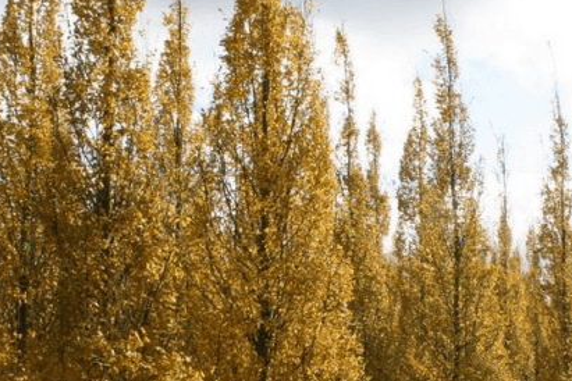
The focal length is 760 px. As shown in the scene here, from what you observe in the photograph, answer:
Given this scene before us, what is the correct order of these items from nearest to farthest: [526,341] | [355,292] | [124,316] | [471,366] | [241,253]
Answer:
[124,316] → [241,253] → [471,366] → [355,292] → [526,341]

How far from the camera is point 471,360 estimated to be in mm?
18300

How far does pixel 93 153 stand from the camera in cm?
995

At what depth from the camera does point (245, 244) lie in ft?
38.2

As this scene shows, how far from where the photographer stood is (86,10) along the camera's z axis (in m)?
10.5

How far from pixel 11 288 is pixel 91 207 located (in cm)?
444

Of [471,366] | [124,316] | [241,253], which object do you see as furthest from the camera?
[471,366]

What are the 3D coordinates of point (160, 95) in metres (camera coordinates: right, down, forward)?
(-2.18, -1.64, 13.51)

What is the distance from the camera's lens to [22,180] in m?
13.3

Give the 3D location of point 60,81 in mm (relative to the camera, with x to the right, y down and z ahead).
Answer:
(-3562, -1704, 12294)

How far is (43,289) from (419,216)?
11778mm

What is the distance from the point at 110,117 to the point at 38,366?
3.31 meters

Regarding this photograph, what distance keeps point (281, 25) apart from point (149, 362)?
6158mm

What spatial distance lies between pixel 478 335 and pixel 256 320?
29.3 feet

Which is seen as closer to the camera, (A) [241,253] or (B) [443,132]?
(A) [241,253]

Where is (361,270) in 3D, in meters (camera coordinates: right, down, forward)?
(2.34, 2.50, 23.34)

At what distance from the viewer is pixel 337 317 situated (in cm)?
1148

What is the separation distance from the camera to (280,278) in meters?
11.4

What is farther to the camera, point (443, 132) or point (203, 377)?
point (443, 132)

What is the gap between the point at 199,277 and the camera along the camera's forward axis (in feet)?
38.8

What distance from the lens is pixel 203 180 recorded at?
12.6 meters

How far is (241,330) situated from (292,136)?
10.5 feet
